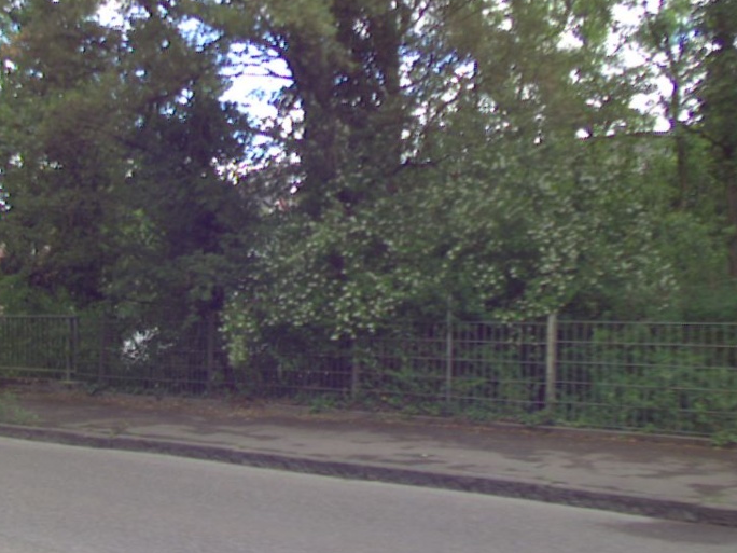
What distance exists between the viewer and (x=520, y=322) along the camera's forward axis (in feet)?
40.1

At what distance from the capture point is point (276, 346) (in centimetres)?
1401

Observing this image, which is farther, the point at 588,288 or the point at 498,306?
the point at 498,306

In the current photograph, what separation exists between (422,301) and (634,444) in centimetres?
279

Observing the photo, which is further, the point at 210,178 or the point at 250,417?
the point at 210,178

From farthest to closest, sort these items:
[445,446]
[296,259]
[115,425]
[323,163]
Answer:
[323,163] → [296,259] → [115,425] → [445,446]

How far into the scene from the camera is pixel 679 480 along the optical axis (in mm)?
8704

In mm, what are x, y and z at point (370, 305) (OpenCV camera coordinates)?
(-4, 340, 12816)

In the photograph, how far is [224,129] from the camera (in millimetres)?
14897

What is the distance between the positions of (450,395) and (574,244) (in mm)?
2144

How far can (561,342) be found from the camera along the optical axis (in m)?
11.4

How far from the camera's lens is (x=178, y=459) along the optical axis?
1059cm

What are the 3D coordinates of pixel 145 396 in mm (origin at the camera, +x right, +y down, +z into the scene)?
(-3186, 1662, 15072)

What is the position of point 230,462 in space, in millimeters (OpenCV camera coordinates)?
(-1345, 1751, 10273)

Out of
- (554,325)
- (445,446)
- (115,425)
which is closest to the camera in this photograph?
(445,446)

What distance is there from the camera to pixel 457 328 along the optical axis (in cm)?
1215

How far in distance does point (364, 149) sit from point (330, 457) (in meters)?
6.09

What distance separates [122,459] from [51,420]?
8.94 feet

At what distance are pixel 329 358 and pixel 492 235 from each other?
2.53 meters

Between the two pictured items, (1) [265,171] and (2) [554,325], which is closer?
(2) [554,325]

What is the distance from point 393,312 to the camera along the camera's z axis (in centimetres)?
1247

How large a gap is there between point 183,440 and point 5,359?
7.67 meters

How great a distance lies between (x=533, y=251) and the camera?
12.8 meters
